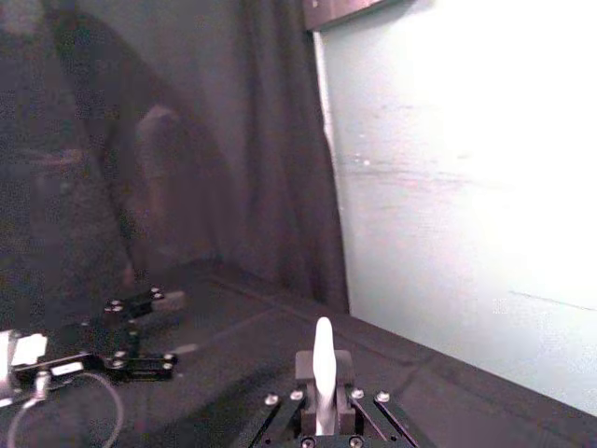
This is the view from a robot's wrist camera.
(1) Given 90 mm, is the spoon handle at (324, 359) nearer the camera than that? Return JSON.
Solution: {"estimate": false}
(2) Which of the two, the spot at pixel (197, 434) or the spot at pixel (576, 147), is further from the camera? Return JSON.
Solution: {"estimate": "spot at pixel (576, 147)"}
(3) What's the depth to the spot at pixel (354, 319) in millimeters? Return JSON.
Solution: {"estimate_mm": 538}
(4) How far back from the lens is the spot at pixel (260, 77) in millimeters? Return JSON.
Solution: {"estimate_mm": 817}
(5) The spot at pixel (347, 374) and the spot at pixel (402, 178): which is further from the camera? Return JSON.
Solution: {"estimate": "spot at pixel (402, 178)"}
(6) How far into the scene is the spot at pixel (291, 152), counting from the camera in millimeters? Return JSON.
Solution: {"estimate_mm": 867}
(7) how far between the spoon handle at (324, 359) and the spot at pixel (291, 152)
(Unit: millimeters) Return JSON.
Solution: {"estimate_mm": 758}
